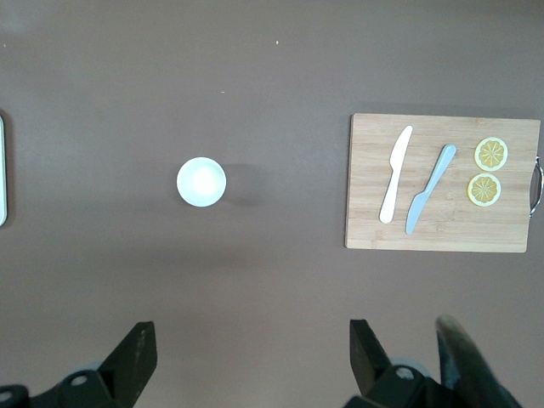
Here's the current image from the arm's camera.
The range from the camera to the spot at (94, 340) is 61.7 centimetres.
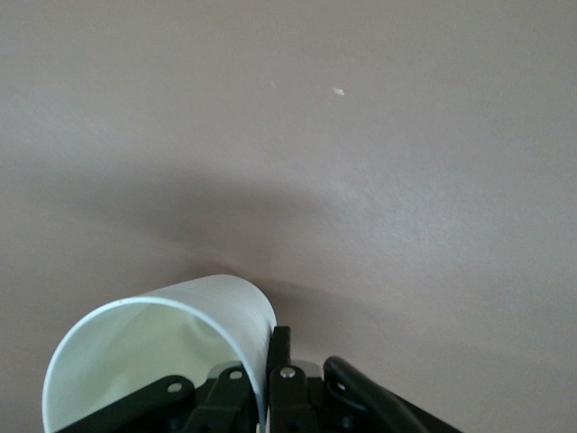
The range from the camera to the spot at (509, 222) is 20.7 centimetres.
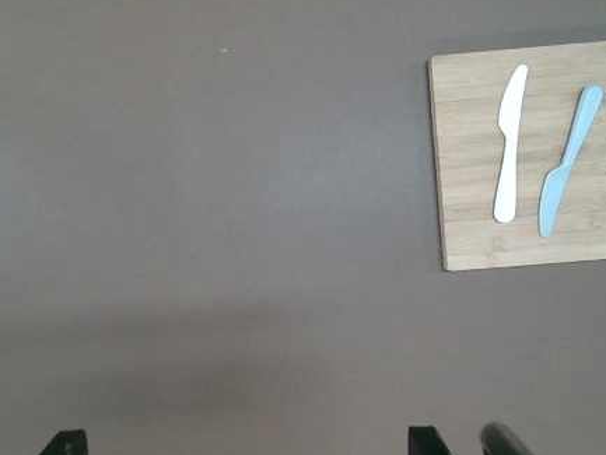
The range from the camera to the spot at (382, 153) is 61.7 centimetres.
